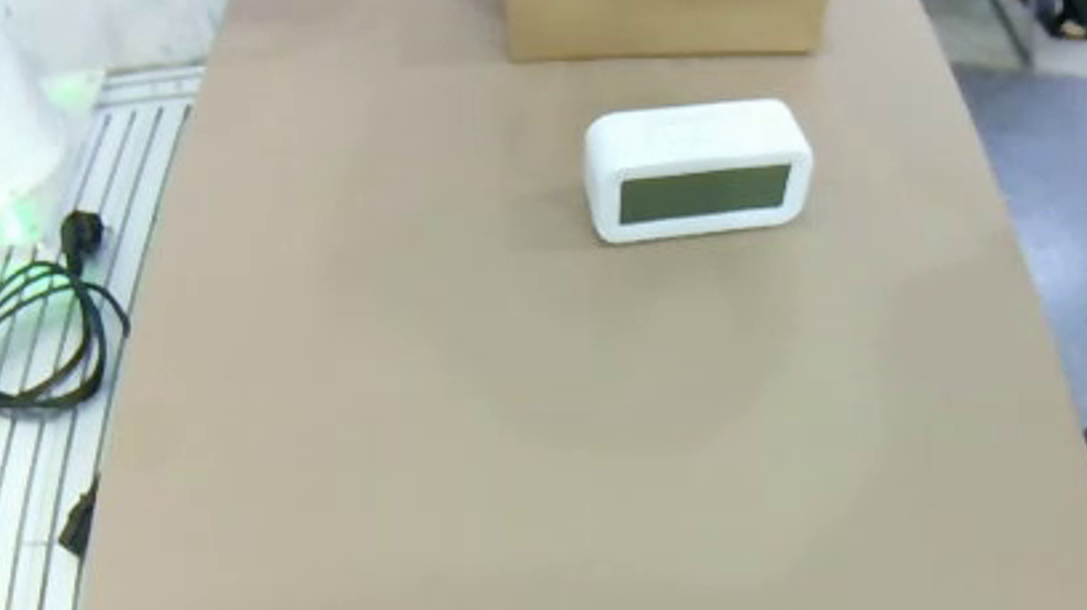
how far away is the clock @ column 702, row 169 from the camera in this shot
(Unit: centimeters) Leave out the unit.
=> 56.6
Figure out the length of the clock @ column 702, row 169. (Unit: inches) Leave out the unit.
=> 5.5
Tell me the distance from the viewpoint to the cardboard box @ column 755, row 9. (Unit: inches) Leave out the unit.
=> 26.5
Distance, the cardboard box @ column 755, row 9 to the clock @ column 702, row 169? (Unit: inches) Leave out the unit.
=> 7.8
